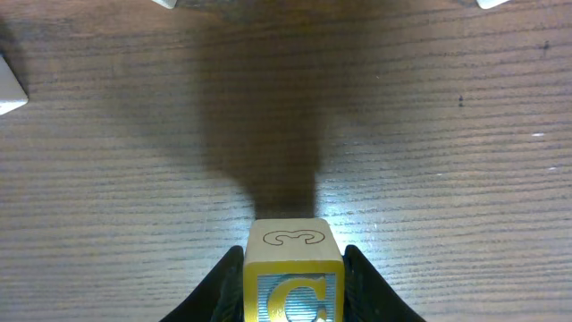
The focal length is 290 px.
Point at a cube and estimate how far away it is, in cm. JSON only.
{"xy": [292, 281], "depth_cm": 7.8}
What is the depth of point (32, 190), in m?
0.122
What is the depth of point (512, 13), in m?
0.112
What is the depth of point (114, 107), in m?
0.115
